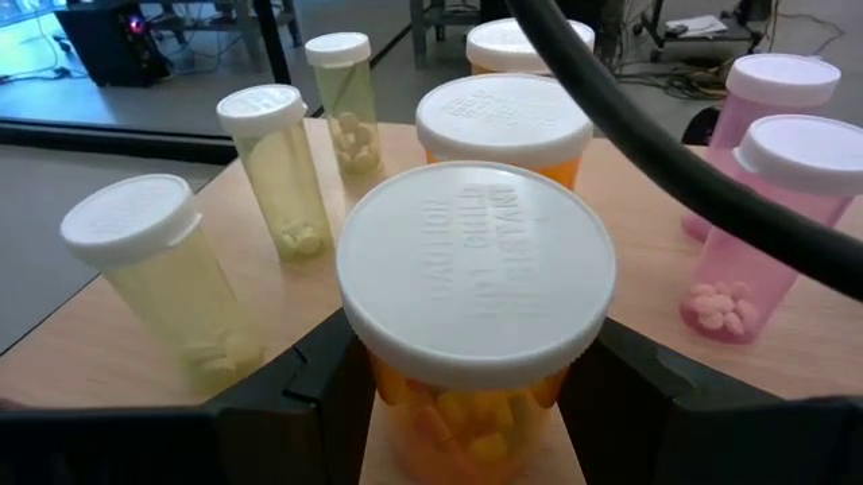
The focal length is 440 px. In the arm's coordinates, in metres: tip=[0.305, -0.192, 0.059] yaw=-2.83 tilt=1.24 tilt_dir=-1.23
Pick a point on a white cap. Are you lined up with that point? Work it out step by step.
White cap: at (475, 275)
Spot straight below the gripper: (472, 315)
Gap right in the image ≈ -0.001 m
Gap up in the image ≈ -0.025 m, ignoring height (the point only appears above the landing spot because of the viewpoint)
Image right, in the arm's axes = (cos(yaw), sin(yaw)) = (cos(-2.83), sin(-2.83)) = (-0.952, -0.307)
Image up, in the arm's axes = (-sin(yaw), cos(yaw)) = (0.307, -0.952)
Move = gap right * image right + gap up * image up = -0.001 * (-0.952, -0.307) + (-0.025) * (0.307, -0.952) = (-0.007, 0.024) m
Target = tip + move = (0.305, -0.192) + (-0.007, 0.024) = (0.298, -0.168) m
Length of the move = sqrt((-0.007)^2 + 0.024^2) = 0.025 m
Lined up (within 0.02 m)? 0.025 >= 0.02, so no
